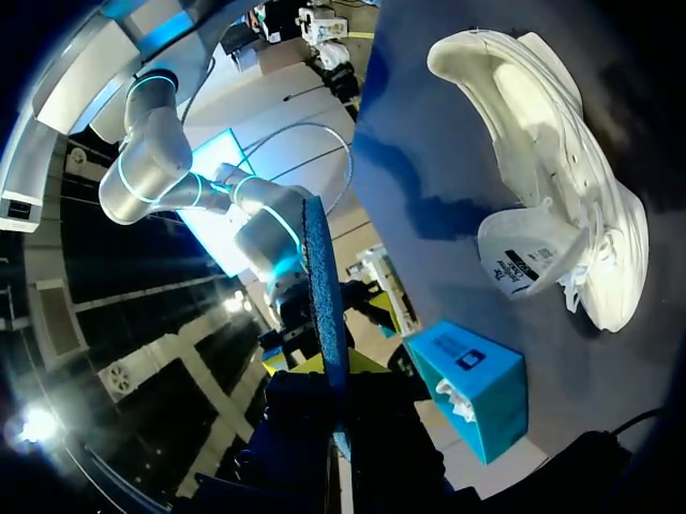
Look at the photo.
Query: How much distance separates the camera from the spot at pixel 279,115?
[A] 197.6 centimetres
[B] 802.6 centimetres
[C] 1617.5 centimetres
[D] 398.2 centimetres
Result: A
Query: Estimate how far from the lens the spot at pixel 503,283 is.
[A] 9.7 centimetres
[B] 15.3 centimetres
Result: A
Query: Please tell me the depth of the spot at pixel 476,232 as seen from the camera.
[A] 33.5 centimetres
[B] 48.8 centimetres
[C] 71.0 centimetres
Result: A
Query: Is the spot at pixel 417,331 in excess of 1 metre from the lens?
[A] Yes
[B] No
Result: A
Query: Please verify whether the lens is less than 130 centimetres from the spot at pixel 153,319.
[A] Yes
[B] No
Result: B
